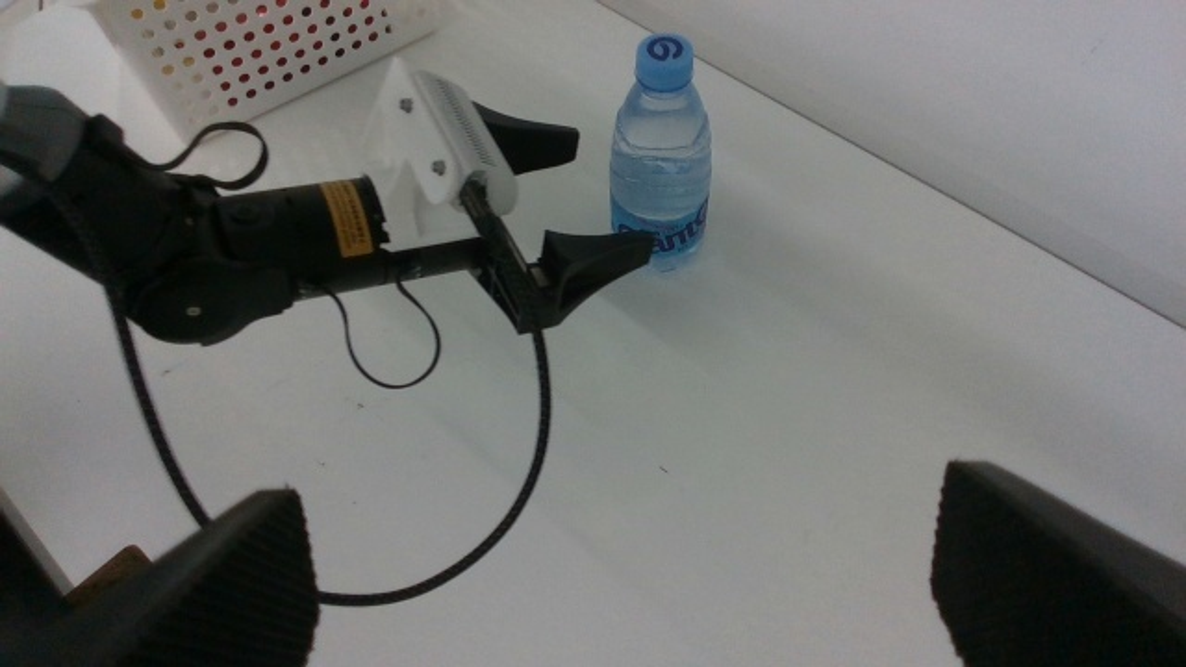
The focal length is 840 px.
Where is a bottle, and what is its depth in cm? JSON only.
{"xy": [660, 158], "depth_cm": 50.0}
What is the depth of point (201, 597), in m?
0.094
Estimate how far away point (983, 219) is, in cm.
60.2
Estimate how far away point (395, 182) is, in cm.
38.7
